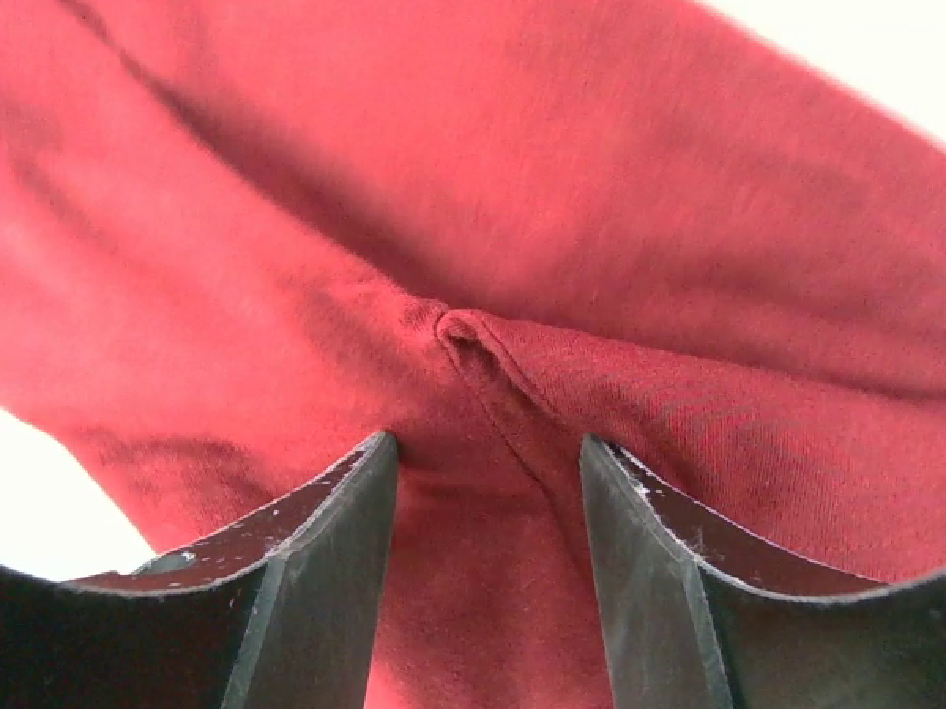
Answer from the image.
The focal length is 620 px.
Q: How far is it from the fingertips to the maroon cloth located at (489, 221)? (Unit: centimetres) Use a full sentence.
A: The straight-line distance between the gripper tips and the maroon cloth located at (489, 221) is 5.6 cm.
